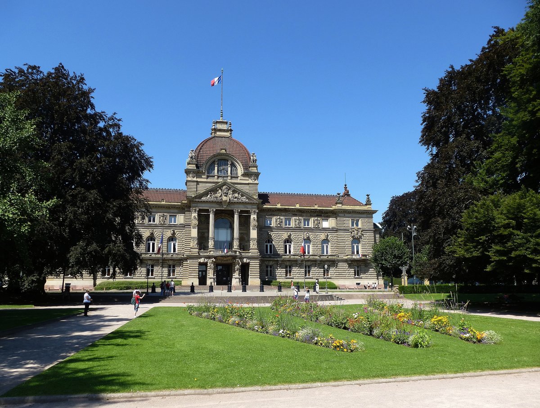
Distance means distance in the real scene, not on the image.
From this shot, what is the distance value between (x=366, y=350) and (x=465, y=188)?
24.0 meters

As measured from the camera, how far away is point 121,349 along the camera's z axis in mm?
15672

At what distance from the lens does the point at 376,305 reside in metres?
26.5

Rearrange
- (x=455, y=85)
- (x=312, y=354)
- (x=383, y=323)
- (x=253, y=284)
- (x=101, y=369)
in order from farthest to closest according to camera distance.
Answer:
(x=253, y=284) > (x=455, y=85) > (x=383, y=323) > (x=312, y=354) > (x=101, y=369)

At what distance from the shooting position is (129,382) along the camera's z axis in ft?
36.9

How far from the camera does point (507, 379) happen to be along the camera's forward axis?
1242cm

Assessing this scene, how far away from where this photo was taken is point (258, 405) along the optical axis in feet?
32.3

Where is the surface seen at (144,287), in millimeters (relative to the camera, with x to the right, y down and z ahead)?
(-18240, 12073, 59219)

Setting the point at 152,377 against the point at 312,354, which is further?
the point at 312,354

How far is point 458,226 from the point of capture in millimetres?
35375

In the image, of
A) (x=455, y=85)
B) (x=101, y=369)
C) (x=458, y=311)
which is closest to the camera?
(x=101, y=369)

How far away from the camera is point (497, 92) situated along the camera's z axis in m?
36.6

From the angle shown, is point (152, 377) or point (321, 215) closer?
point (152, 377)

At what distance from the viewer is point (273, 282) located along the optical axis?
212 ft

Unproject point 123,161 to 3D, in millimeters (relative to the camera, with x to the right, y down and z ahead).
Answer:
(-15551, -4477, 43219)

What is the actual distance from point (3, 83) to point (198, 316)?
97.0ft

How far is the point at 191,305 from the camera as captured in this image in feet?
106

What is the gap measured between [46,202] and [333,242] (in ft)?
181

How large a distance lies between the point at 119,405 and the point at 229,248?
58478mm

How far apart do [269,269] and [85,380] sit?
6018cm

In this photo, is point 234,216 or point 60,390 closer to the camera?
point 60,390

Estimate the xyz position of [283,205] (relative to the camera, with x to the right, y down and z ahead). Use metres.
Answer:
(2.39, 0.24, 73.44)

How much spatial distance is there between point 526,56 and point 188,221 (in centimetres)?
5112
